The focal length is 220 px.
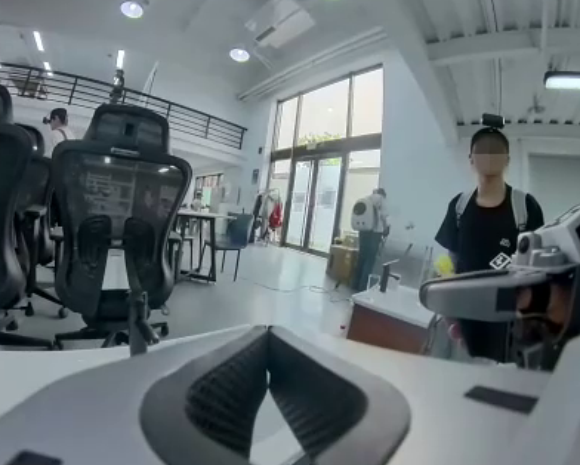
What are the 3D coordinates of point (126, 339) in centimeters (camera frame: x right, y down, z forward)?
(-78.6, 55.0, 87.9)

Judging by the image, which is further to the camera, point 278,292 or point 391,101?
point 391,101

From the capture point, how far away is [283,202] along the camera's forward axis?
18.485ft

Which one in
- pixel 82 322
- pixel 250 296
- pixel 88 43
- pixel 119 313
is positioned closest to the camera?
pixel 119 313

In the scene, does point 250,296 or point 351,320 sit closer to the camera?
point 351,320

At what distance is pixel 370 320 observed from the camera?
109.1cm

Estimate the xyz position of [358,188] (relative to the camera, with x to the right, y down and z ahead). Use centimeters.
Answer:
(139.6, -86.4, 439.3)

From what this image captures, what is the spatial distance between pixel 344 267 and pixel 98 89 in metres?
6.499

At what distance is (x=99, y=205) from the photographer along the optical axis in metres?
0.630

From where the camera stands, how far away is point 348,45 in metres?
3.744

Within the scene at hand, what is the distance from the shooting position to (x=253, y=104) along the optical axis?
604.1 centimetres

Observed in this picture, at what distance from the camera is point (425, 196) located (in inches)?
123.66

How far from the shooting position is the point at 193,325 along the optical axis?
57.70 inches

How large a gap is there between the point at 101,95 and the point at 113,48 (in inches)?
47.23

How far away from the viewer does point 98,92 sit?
3.512 m

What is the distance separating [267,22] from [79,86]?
465.7 centimetres

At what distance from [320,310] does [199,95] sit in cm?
587.0

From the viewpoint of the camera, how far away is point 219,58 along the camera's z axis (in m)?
4.887

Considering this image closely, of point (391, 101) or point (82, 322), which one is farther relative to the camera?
point (391, 101)

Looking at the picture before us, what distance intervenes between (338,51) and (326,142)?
2084mm

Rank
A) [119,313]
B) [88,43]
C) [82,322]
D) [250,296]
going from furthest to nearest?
1. [88,43]
2. [250,296]
3. [82,322]
4. [119,313]

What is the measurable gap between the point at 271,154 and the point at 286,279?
3990 millimetres

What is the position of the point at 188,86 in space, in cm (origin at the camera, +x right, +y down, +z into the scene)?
(-258.1, -381.1, 473.4)
